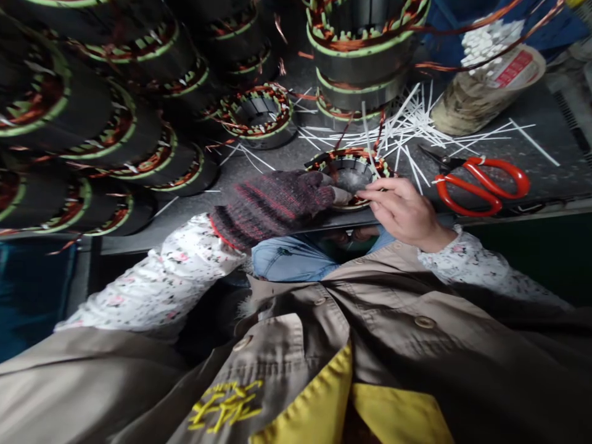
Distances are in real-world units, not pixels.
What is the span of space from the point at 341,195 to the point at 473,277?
0.21 m

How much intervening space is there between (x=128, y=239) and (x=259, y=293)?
30.5 cm

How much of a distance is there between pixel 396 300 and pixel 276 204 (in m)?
0.21

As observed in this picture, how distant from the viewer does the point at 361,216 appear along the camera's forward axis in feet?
0.95

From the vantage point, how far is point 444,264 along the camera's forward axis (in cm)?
21.8

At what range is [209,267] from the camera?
20.1 cm

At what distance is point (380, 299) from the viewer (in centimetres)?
24.2

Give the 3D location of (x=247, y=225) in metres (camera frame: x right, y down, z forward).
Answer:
(-0.045, 0.004, 0.188)

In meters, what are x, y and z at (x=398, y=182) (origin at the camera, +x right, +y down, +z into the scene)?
(0.118, -0.061, 0.211)

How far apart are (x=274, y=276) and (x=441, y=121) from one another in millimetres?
500

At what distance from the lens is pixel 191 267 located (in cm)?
19.7

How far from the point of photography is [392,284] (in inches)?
13.05

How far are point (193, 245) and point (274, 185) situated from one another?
0.340 feet

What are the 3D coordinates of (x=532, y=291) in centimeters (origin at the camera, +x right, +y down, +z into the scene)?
(27.1, 10.7, 18.9)

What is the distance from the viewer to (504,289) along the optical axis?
0.647 ft

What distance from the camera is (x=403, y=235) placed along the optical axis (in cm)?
22.1

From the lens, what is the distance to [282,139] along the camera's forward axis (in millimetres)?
324

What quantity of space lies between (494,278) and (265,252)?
42.3 centimetres
